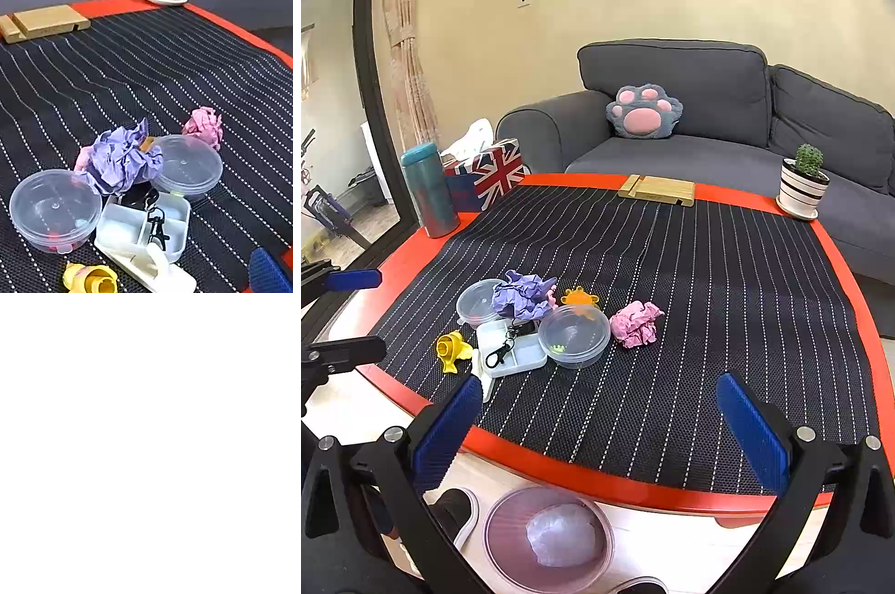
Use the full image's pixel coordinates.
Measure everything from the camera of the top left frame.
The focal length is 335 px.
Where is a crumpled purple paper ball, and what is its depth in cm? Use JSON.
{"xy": [121, 160], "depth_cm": 20.1}
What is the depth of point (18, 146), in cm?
27.8
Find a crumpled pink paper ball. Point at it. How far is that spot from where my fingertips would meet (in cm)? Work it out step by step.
Where the fingertips would meet: pixel (111, 244), depth ≈ 13.1 cm
Crumpled pink paper ball: pixel (203, 126), depth ≈ 27.4 cm
Ahead = object depth - fingertip depth = 27.4 - 13.1 = 14.3 cm
Right of the fingertips ≈ 7.7 cm
Down from the fingertips ≈ -6.1 cm
Total distance = √(ahead² + right² + down²) = √(14.3² + 7.7² + (-6.1)²) = 17.3 cm
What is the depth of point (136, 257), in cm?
20.3
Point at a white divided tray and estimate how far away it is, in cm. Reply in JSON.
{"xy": [143, 230], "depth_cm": 20.9}
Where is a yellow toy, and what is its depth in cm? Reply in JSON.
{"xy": [92, 290], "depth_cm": 17.3}
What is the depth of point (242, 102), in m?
0.360
